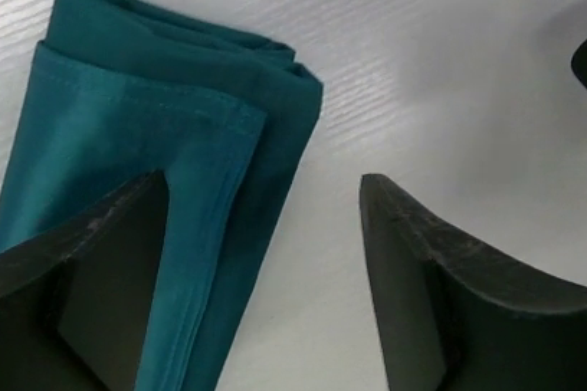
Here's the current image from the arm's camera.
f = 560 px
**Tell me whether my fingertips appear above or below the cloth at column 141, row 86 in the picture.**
The fingertips appear below the cloth at column 141, row 86 in the picture.

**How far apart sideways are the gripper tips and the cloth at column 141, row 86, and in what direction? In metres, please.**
Probably 0.036 m to the left.

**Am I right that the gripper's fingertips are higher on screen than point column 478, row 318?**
Yes.

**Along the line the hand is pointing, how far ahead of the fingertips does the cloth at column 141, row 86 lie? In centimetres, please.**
Approx. 3.1 cm.

